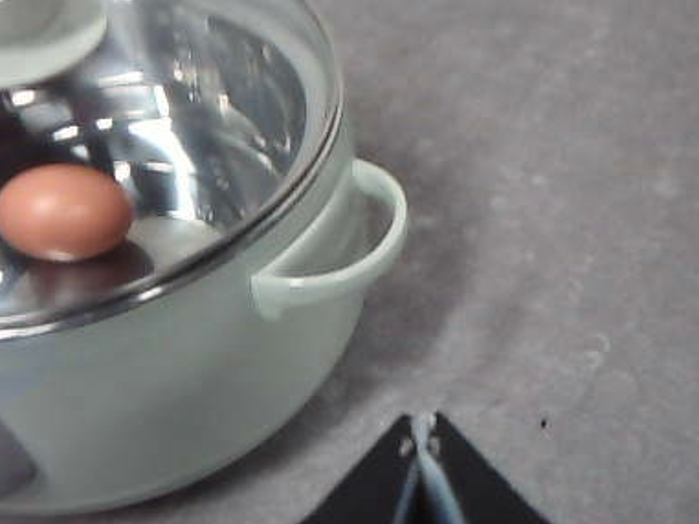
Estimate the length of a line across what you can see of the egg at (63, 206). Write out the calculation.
True size ≈ 4.4 cm
Opposite edges: (63, 163), (63, 262)
Size in the image = 262 - 163 = 99 px
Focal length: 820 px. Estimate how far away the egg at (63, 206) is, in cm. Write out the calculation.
Distance from the camera = focal length * true size / size in the image = 820 * 4.4 / 99 = 36.4 cm
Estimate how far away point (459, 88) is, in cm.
54.9
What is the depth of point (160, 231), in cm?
43.2
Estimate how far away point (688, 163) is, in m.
0.500
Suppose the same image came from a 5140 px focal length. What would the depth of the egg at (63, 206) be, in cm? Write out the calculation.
Distance from the camera = focal length * true size / size in the image = 5140 * 4.4 / 99 = 228.4 cm
